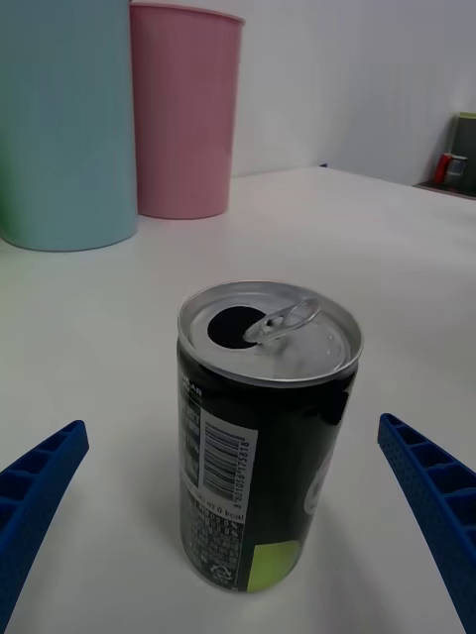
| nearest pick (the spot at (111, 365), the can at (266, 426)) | can at (266, 426) |
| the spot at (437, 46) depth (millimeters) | 1078 |
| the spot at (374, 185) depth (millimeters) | 772 |
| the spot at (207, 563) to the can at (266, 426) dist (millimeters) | 76 |
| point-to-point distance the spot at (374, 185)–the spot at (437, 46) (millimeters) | 651 |
